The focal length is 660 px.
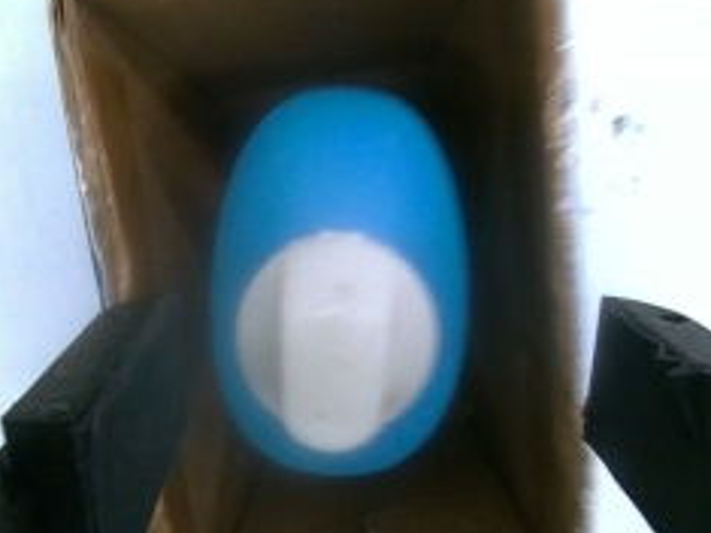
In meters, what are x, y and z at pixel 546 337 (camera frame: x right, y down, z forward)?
(0.042, 0.016, 0.148)

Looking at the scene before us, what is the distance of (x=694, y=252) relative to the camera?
302 mm

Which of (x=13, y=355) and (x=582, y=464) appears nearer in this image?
(x=582, y=464)

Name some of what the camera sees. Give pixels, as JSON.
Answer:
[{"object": "blue bottle", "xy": [340, 295]}]

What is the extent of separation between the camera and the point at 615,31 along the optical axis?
0.966 ft

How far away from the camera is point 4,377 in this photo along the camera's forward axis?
1.014 ft

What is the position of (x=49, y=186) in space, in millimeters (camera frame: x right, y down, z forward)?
(-143, -37, 301)

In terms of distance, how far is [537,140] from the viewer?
0.144 metres

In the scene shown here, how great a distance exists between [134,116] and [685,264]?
0.251 meters

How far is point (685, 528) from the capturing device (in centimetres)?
8.1

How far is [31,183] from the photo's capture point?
301mm

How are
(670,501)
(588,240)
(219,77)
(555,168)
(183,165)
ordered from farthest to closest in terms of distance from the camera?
(588,240), (219,77), (183,165), (555,168), (670,501)

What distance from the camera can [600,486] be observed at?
0.312m

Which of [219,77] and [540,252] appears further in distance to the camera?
[219,77]

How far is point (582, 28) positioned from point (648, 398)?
0.805ft

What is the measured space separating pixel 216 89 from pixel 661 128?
0.194 meters

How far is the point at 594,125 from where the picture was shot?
29.7 centimetres

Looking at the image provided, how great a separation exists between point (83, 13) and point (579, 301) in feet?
0.791
